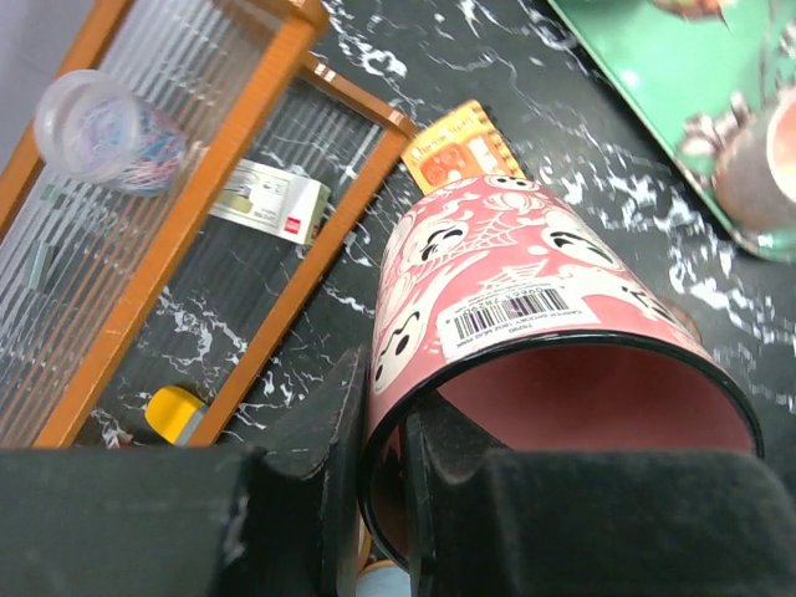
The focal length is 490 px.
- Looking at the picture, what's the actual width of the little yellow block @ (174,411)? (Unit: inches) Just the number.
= 2.0
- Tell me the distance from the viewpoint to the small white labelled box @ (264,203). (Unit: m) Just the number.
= 0.414
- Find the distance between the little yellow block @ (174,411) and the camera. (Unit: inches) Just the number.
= 17.7
